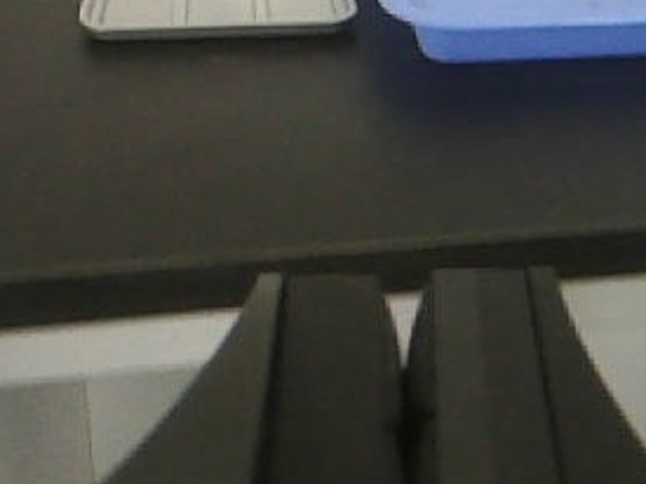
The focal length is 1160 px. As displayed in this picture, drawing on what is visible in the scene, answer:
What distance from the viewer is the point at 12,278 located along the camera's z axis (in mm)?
432

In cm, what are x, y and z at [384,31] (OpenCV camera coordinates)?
(3.2, -11.2, 61.5)

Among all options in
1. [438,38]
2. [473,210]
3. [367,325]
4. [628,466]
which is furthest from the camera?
[438,38]

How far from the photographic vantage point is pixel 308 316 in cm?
11.3

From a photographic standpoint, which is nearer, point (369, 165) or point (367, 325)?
point (367, 325)

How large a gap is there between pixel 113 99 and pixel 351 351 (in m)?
0.456

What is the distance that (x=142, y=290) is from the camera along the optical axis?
17.34 inches

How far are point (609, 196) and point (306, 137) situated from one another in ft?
0.442

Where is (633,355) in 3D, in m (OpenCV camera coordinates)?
(0.267, 0.098, 1.014)

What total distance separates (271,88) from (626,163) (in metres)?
0.172

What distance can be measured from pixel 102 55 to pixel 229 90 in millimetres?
77

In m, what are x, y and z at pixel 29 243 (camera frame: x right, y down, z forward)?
(-0.109, 0.000, 0.448)

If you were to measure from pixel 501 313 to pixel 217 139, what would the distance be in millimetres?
414

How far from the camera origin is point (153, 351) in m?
0.463

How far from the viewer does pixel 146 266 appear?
43.6 centimetres

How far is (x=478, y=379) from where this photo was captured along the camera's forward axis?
10.0 centimetres

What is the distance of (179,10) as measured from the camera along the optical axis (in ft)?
2.068

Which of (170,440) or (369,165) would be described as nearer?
(170,440)

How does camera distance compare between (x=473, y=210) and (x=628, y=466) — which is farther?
(x=473, y=210)

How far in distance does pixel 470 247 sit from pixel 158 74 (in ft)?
0.658

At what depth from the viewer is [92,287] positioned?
0.437m

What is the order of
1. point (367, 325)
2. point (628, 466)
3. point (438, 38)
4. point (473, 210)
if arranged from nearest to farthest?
point (628, 466) → point (367, 325) → point (473, 210) → point (438, 38)

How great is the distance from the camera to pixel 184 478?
0.088 meters
